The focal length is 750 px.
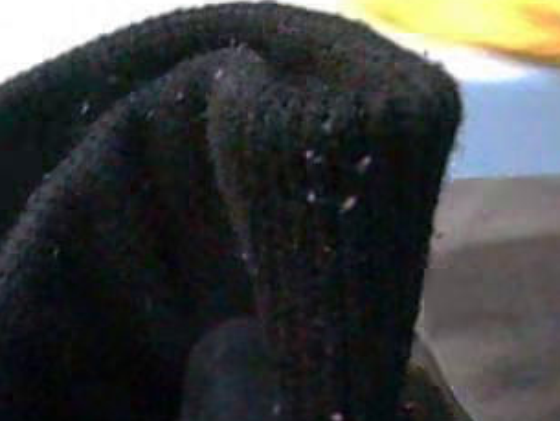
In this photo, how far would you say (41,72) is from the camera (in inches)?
3.33

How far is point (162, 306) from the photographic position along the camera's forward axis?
0.087 meters

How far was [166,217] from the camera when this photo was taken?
8.2 centimetres

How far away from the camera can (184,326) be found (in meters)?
0.089

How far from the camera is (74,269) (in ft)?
0.264

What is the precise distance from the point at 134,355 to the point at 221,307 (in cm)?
1.4

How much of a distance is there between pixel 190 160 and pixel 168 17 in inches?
0.60

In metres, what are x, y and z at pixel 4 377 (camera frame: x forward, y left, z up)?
(0.081, 0.031, -0.019)

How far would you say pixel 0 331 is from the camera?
0.078m

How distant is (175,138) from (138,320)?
2.4 cm

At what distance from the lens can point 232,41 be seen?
0.241ft

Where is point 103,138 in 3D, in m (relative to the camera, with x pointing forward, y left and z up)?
(0.075, 0.018, 0.007)

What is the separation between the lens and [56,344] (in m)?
0.083

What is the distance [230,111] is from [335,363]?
0.80 inches

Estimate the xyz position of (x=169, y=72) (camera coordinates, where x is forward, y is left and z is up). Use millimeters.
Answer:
(77, 11, 14)

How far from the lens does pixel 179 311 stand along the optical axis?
88mm

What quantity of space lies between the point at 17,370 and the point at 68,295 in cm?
1.1
